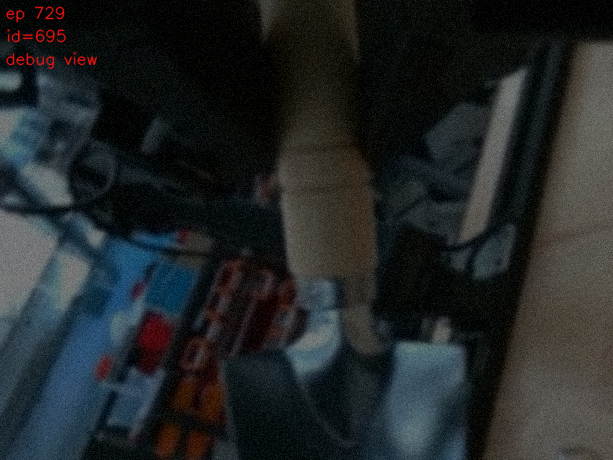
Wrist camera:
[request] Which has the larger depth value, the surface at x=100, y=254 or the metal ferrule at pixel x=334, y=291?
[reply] the surface at x=100, y=254
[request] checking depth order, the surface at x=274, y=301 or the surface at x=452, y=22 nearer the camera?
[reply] the surface at x=452, y=22
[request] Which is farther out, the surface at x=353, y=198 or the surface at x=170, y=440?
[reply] the surface at x=170, y=440
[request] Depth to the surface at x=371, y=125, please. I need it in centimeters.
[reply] approx. 8.4 centimeters
